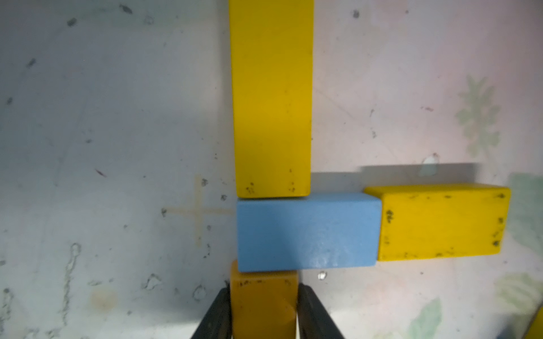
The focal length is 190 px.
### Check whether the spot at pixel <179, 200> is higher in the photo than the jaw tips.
Yes

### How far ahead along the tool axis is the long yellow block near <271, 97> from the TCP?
1.0 centimeters

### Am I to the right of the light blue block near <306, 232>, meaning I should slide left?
No

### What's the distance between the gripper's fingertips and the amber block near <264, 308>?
1.6 centimeters

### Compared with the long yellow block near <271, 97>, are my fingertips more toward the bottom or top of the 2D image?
Bottom

